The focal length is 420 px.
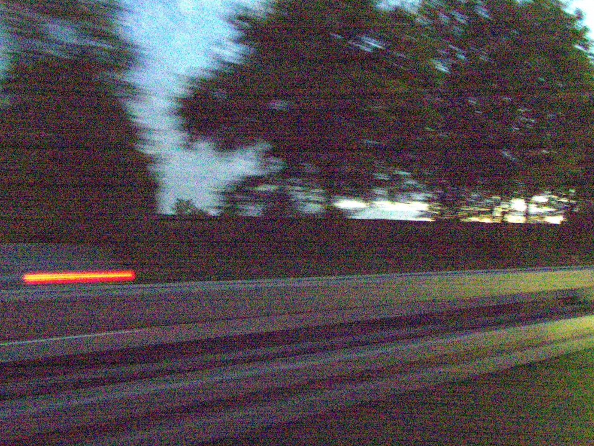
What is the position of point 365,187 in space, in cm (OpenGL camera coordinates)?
(312, 154, -1951)

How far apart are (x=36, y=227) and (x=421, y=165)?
20571 millimetres

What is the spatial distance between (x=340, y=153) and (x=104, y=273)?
42.6 ft

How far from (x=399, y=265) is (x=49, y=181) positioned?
652 inches

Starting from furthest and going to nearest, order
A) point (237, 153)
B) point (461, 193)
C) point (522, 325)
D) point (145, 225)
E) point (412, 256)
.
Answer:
point (461, 193)
point (412, 256)
point (237, 153)
point (145, 225)
point (522, 325)

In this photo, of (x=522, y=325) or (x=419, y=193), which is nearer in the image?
(x=522, y=325)

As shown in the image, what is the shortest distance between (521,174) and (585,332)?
2149 centimetres

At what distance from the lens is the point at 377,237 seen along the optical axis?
78.6 feet

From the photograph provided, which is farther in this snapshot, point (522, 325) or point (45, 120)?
point (45, 120)

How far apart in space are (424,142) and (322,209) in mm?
6404

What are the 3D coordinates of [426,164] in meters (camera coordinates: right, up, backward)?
(6.71, 2.93, -22.52)

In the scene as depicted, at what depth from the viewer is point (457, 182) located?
25.8 meters

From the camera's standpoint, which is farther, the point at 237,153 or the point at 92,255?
the point at 237,153

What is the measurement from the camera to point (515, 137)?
85.0 ft

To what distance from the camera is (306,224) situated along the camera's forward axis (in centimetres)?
1986

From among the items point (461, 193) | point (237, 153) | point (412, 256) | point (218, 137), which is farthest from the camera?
point (461, 193)

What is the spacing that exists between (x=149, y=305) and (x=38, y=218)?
840 centimetres

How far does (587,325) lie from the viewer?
4407mm

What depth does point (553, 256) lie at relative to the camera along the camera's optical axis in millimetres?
30792

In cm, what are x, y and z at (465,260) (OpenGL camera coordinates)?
(1008, -220, -2598)

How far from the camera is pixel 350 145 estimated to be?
737 inches

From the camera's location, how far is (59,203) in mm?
13557

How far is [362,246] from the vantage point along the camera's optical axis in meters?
22.6
